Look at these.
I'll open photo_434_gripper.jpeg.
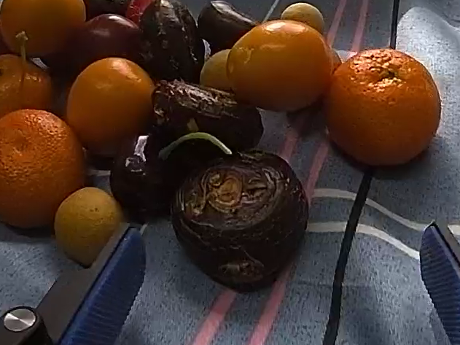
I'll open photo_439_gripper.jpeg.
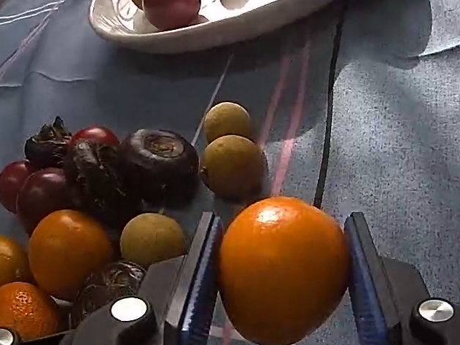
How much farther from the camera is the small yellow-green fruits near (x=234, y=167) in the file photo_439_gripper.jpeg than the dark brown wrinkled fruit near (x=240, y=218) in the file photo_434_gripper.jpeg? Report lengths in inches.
2 inches
